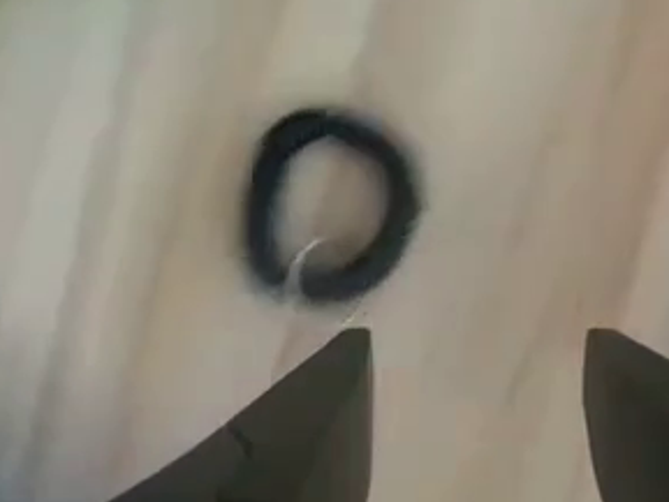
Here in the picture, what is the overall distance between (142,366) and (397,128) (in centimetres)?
9.2

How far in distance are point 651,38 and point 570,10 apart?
0.03 metres

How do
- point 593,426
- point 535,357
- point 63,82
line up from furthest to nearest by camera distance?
point 535,357
point 63,82
point 593,426

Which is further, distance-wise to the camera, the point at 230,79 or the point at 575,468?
the point at 575,468

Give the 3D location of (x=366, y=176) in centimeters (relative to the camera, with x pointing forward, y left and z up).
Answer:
(19.9, -0.9, 2.0)

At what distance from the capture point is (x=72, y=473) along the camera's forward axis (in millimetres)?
206

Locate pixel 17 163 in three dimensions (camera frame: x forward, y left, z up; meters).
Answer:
(0.192, 0.077, 0.022)

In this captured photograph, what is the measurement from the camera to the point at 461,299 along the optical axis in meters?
0.21

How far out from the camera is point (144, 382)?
0.20m

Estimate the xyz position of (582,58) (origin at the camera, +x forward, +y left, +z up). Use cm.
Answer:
(19.9, -6.8, 5.3)

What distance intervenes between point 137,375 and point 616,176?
14.2 cm

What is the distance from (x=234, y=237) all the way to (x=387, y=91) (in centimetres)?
5.5

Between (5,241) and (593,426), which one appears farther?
(5,241)

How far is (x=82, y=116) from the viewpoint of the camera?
192 millimetres

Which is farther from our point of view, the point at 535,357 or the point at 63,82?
the point at 535,357

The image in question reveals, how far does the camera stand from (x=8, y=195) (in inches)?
7.61

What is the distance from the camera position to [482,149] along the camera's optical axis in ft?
0.66

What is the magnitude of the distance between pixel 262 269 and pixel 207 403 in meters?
0.04

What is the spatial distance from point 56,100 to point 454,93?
10.0cm

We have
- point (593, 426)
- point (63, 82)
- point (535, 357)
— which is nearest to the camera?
point (593, 426)

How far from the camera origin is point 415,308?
0.21 meters

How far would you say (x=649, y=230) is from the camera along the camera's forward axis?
0.681 feet

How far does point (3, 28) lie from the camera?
187 millimetres
